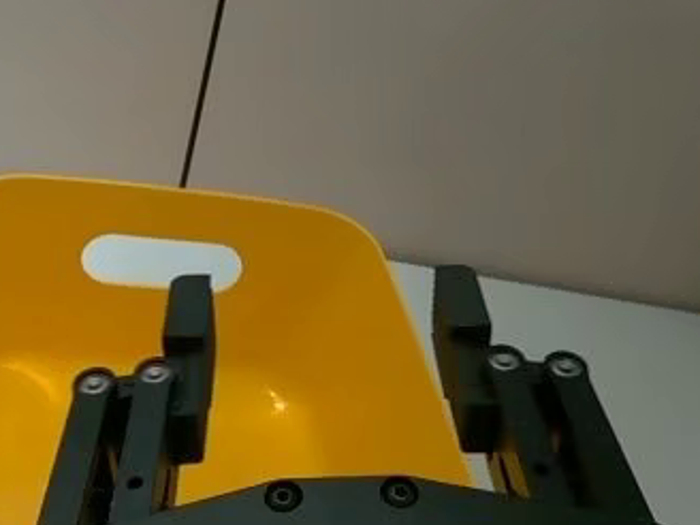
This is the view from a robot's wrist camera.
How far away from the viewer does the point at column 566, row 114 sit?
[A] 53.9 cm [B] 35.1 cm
[A] 53.9 cm
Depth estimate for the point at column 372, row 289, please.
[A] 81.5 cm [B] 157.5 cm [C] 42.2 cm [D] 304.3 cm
[C] 42.2 cm
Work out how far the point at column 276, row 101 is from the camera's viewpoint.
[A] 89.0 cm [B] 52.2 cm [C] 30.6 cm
[B] 52.2 cm
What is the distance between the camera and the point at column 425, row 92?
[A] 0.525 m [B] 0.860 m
[A] 0.525 m
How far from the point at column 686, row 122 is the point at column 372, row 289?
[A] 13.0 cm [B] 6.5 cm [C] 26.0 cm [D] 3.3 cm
[C] 26.0 cm
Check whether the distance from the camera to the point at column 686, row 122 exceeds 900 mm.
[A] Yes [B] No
[B] No
